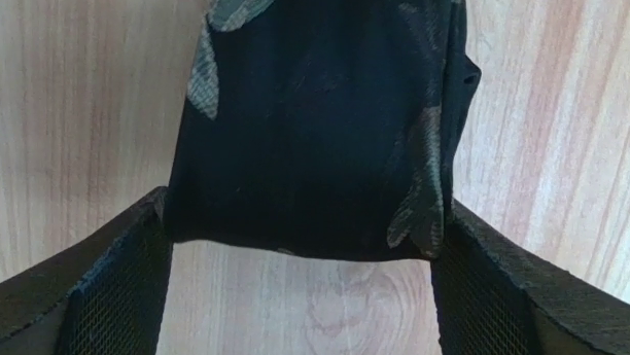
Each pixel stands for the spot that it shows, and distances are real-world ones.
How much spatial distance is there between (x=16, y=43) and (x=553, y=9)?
12.5 cm

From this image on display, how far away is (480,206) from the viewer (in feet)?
0.558

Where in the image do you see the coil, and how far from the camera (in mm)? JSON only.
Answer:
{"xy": [324, 86], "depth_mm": 109}

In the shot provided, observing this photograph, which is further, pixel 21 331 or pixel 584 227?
pixel 584 227

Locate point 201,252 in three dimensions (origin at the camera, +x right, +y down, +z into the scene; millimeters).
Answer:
(-29, 19, 169)

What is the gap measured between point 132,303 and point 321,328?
76mm

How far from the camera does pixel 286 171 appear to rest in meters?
0.112

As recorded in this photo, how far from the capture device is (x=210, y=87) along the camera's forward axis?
0.369 feet

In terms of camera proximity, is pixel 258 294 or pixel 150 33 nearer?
pixel 150 33

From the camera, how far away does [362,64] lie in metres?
0.109

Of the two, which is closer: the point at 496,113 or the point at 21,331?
the point at 21,331

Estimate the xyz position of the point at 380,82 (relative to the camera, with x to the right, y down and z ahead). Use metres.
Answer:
(0.011, -0.016, 0.109)

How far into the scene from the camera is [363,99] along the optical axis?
0.109 m

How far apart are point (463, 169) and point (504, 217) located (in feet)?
0.057

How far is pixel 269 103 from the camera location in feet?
0.364

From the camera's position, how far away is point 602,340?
0.076 metres

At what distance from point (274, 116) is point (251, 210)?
0.017 meters

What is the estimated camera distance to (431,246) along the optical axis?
11.7 centimetres
